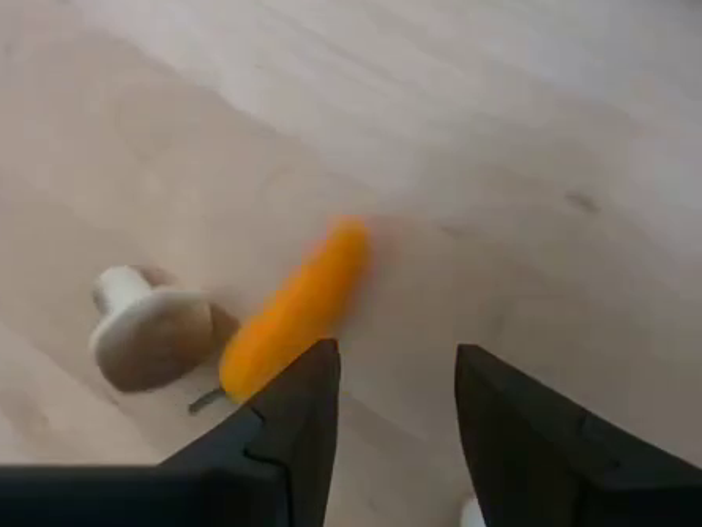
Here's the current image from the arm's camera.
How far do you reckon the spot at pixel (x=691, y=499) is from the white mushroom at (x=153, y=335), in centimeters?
Straight line: 10.5 centimeters.
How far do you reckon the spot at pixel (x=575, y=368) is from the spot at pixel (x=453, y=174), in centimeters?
Straight line: 4.7 centimeters.
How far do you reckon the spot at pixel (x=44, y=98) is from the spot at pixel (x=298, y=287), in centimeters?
Straight line: 8.5 centimeters.
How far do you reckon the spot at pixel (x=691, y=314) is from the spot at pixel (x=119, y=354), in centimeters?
Straight line: 11.8 centimeters.
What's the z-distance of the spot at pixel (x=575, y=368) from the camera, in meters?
I'd estimate 0.104 meters.
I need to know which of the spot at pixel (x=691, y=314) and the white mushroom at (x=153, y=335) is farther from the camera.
The white mushroom at (x=153, y=335), by depth.
